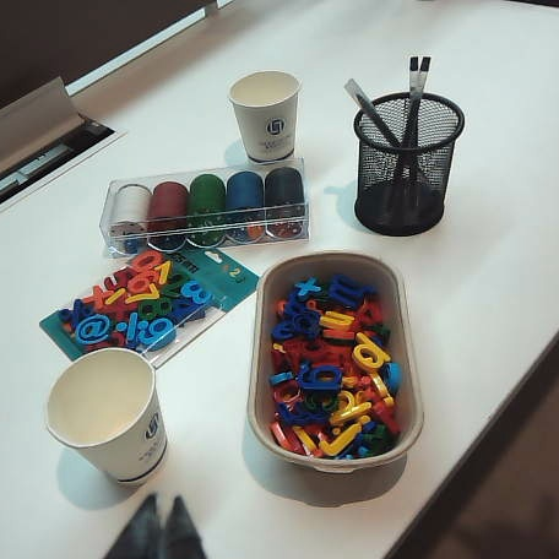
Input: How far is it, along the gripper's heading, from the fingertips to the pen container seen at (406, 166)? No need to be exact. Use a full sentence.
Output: Moving straight along its axis, the tool tip reaches the level of the pen container seen at (406, 166) after 40 centimeters.
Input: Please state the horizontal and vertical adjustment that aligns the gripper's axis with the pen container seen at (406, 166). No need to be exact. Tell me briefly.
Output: You'd move 17 centimeters right and 5 centimeters down.
